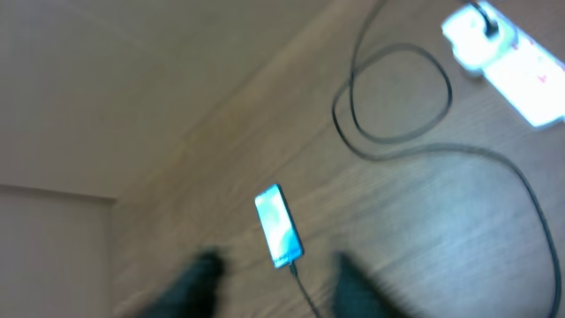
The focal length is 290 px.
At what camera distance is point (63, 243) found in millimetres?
955

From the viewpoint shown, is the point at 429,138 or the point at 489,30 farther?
the point at 429,138

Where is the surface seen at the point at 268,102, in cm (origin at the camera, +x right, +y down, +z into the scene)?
(-2.7, -13.4, 70.3)

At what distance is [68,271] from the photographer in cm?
92.4

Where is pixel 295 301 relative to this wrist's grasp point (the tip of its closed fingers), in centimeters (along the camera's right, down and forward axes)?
(2.9, 23.6, 44.2)

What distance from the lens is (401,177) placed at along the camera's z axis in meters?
0.47

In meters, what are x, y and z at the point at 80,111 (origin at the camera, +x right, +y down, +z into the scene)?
(-0.504, -0.117, 0.719)

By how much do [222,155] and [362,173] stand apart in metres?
0.40

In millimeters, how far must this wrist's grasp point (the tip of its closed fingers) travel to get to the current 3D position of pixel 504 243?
408

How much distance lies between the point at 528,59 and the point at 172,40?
63.3cm

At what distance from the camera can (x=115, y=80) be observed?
26.54 inches

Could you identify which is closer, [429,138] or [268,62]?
[429,138]

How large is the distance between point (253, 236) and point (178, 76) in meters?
0.43

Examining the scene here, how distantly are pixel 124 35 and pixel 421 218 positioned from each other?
65.9 cm

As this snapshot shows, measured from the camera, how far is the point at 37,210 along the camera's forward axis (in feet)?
3.11

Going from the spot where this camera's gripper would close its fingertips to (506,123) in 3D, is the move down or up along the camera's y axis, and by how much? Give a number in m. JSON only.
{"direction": "up", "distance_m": 0.083}

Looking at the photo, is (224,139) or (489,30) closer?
(489,30)

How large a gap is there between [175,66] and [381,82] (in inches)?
18.69

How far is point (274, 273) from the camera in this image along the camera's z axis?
1.901 ft

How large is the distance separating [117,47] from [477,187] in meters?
0.71

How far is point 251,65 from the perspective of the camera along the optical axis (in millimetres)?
747

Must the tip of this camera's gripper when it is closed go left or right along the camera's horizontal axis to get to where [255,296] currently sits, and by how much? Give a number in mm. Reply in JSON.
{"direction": "left", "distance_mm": 51}

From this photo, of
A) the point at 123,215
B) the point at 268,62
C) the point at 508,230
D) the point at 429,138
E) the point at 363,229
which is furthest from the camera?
the point at 123,215

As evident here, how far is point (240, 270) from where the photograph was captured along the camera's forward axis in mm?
639

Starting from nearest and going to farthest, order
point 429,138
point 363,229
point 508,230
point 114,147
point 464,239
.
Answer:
1. point 508,230
2. point 464,239
3. point 429,138
4. point 363,229
5. point 114,147

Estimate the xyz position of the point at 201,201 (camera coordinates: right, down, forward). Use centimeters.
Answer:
(-21.4, 12.0, 78.3)

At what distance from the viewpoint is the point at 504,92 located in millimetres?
385
